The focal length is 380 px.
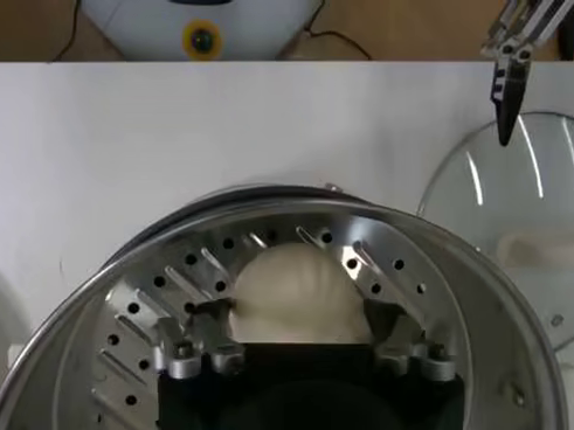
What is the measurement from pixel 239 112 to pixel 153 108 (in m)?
0.079

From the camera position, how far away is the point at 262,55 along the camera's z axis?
2.828 ft

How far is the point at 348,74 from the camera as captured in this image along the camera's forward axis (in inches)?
15.04

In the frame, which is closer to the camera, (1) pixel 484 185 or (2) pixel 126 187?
(2) pixel 126 187

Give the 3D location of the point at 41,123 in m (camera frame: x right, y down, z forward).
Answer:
(-0.220, -0.082, 0.336)

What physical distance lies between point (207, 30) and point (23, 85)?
55.2cm

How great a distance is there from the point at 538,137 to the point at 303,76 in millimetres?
269

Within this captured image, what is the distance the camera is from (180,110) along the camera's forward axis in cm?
35.7

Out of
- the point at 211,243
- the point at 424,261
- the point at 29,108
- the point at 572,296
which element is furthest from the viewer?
the point at 572,296

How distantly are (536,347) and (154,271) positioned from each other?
0.217 m

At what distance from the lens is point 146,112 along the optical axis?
0.352m

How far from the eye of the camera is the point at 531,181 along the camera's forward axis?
0.428m

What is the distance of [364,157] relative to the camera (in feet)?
1.289

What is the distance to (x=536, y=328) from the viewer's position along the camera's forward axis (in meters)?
0.196

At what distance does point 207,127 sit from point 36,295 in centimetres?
22.5

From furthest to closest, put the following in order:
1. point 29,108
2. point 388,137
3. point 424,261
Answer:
point 388,137 > point 29,108 > point 424,261

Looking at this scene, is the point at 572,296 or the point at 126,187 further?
the point at 572,296

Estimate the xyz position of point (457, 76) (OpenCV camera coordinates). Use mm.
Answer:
(178, -145, 402)

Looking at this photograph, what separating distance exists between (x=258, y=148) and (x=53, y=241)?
0.211 m

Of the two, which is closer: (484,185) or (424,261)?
(424,261)

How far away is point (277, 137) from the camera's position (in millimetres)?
376

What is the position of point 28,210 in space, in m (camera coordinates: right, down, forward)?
(-0.236, -0.004, 0.343)

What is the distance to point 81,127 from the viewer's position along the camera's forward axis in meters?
0.343
